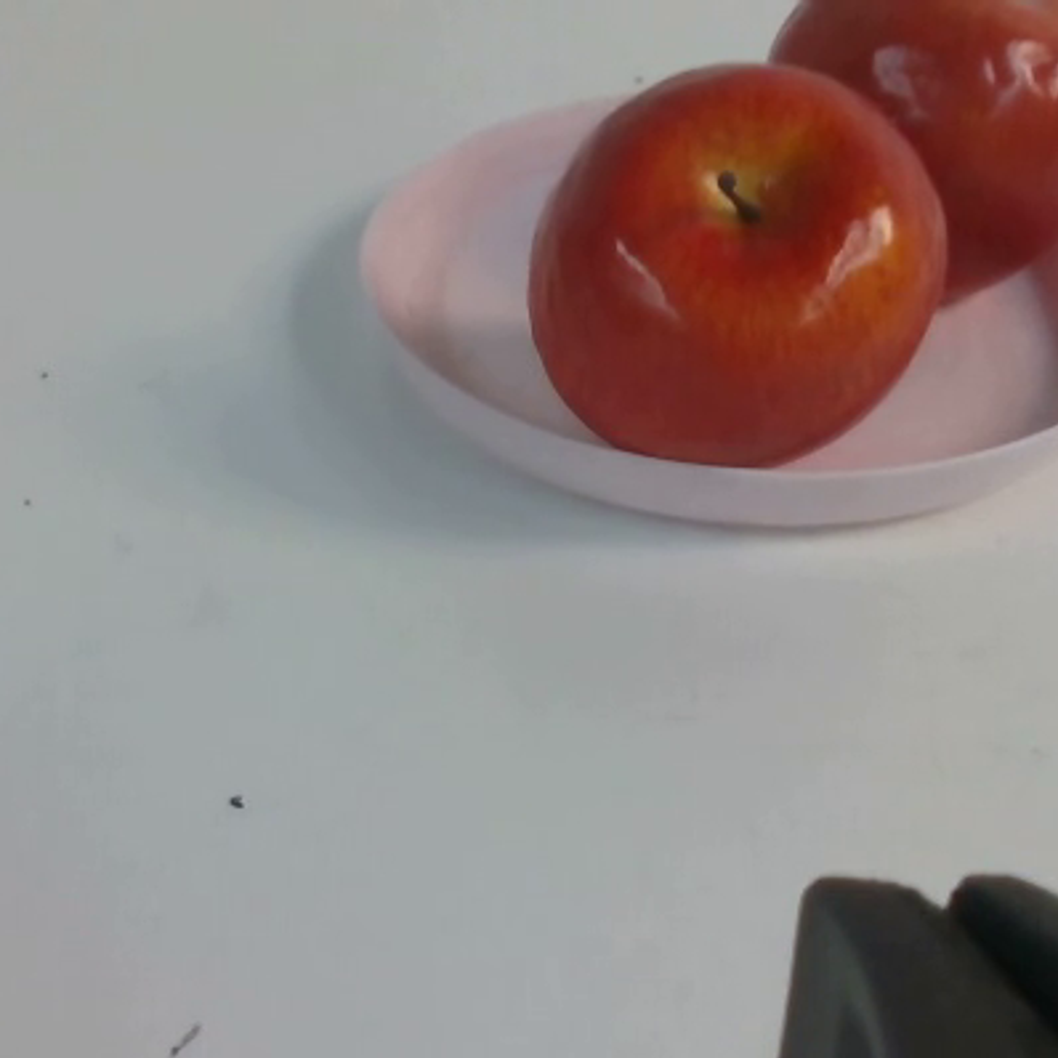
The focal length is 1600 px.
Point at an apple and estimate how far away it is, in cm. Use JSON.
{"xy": [735, 285], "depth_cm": 30.3}
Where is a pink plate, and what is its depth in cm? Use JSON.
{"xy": [1014, 373], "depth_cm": 37.1}
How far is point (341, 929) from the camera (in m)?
0.272
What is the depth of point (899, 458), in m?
0.351
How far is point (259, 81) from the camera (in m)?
0.533
